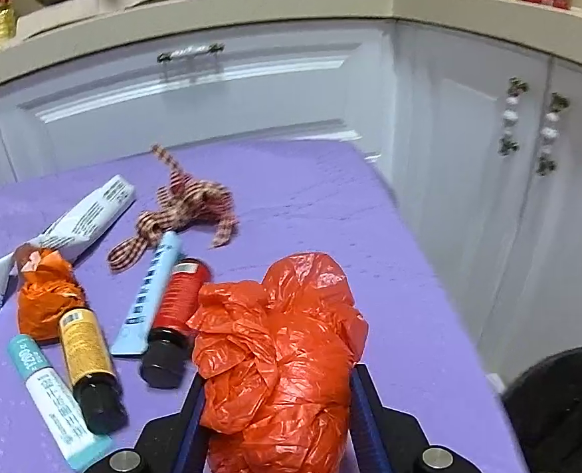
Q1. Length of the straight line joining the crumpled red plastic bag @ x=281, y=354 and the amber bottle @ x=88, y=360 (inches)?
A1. 4.4 inches

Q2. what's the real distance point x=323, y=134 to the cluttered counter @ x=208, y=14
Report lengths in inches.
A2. 13.7 inches

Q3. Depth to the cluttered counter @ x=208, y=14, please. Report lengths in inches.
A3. 25.1 inches

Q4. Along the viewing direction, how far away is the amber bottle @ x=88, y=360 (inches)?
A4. 6.5 inches

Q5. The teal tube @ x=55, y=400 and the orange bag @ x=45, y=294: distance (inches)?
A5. 2.3 inches

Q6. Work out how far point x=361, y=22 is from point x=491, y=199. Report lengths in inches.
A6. 16.8 inches

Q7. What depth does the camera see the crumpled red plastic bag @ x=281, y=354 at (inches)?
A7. 4.2 inches

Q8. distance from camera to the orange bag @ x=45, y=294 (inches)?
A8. 7.5 inches

